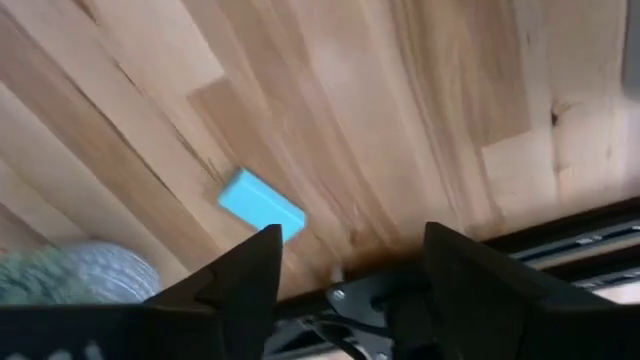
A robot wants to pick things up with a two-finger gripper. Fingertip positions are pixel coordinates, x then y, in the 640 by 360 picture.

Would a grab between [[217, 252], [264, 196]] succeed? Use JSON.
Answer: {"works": false, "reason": "finger_hits_object"}

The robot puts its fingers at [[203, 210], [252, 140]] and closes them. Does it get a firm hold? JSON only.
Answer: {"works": false, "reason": "slips"}

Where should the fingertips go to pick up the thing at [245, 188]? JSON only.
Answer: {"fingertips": [[243, 223], [286, 184]]}

